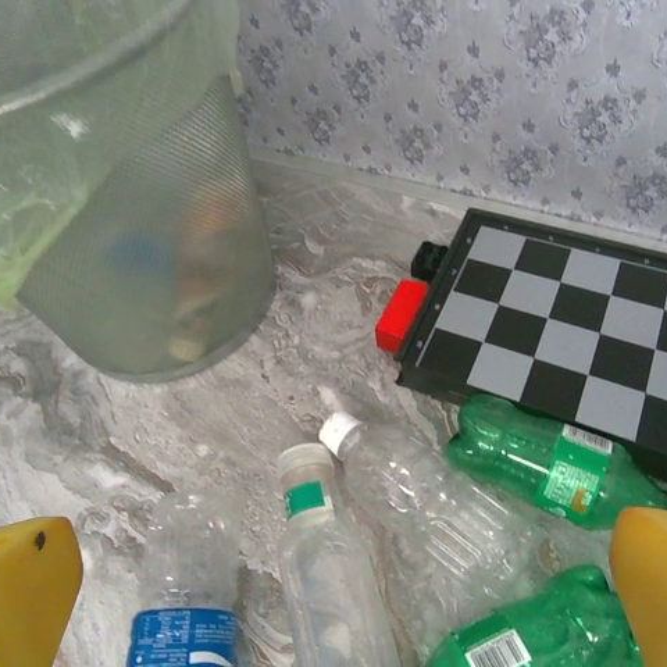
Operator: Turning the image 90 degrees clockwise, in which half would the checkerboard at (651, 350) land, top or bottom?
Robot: bottom
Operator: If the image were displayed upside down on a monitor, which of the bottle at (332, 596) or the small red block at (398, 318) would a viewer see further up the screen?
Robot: the bottle
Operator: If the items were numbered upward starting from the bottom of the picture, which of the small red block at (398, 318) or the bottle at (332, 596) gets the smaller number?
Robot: the bottle
